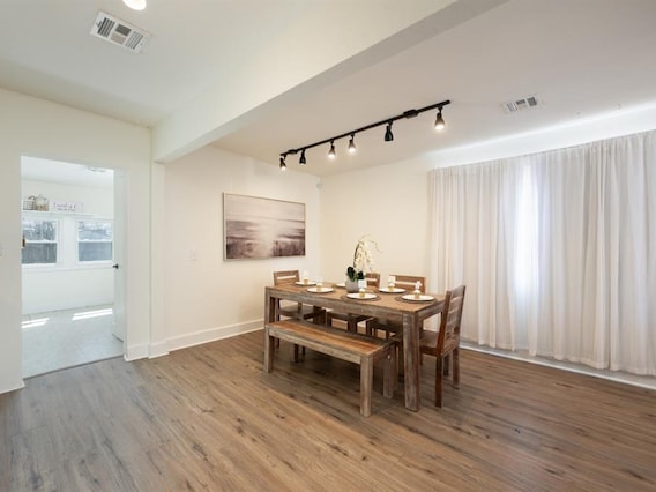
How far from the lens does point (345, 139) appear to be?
11.9 ft

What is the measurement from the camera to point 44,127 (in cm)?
276

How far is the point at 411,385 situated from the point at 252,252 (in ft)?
9.51

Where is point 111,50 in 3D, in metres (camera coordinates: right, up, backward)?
(-1.49, 1.35, -2.09)

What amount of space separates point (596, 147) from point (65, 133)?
5075 mm

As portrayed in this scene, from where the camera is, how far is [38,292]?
554cm

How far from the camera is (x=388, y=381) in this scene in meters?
2.58

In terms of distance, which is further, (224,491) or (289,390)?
(289,390)

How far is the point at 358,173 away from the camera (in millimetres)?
5013

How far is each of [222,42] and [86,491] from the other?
2.71 meters

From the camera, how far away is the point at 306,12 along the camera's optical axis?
5.71ft

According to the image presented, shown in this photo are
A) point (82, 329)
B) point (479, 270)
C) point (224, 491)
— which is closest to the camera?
point (224, 491)

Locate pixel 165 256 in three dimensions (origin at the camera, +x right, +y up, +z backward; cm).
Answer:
(-193, -13, -362)

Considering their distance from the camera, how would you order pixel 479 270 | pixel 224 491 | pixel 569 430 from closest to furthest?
1. pixel 224 491
2. pixel 569 430
3. pixel 479 270

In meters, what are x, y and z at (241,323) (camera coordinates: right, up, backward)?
(-1.23, -1.11, -4.37)

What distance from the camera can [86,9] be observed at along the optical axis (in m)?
1.73

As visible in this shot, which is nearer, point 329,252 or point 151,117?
point 151,117

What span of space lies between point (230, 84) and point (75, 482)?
2.67m

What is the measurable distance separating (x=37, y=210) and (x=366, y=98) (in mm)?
6413

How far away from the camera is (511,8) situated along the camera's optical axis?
1.61 metres

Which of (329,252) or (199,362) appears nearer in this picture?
(199,362)

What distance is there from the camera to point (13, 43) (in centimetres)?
200

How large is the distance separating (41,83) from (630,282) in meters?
5.38
